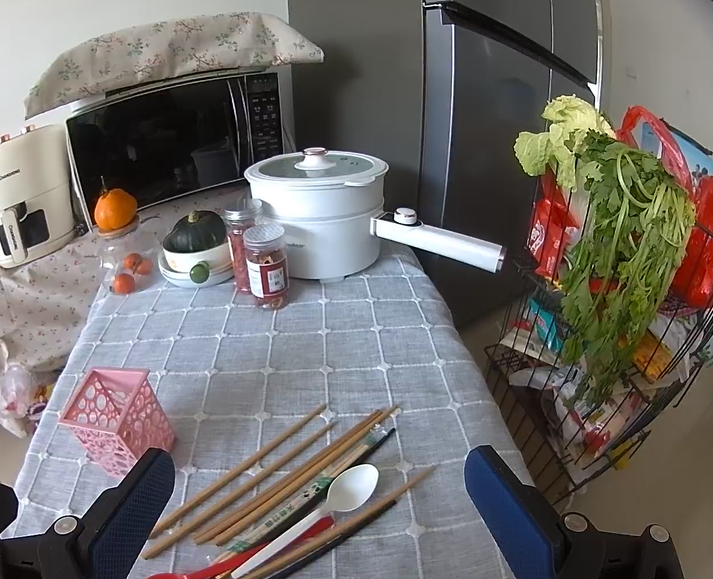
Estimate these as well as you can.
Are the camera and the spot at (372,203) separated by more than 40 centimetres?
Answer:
yes
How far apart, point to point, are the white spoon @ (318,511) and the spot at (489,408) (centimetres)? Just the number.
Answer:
22.5
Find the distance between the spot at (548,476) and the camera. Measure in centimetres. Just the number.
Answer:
44.0
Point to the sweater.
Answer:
not visible
